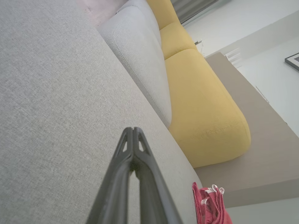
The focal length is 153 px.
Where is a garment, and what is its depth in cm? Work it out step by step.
Pixel: (211, 205)
Edge pixels: (195, 205), (223, 201)
Size in the image = sqrt((223 - 195)**2 + (205 - 201)**2) = 28 px
Real size ~ 8.4 cm
Distance = focal length * real size / size in the image = 153 * 8.4 / 28 = 45.9 cm
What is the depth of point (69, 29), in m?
0.274
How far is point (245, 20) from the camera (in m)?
1.845
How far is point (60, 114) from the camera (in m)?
0.189
